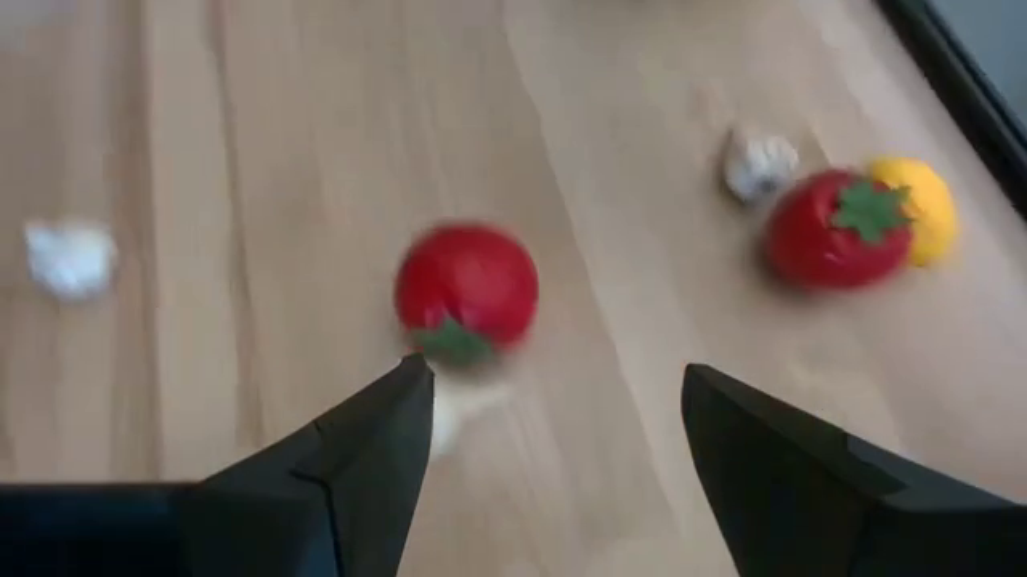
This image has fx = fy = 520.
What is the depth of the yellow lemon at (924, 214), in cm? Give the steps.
True size ≈ 6.2 cm
Endpoints: (898, 158), (944, 255)
Size in the image = sqrt((944 - 898)^2 + (255 - 158)^2) = 107 px
Depth = focal length * true size / size in the image = 520 * 6.2 / 107 = 30.1 cm
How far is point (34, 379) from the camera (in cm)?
25.6
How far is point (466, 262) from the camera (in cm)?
23.2
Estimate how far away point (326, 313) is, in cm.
28.2
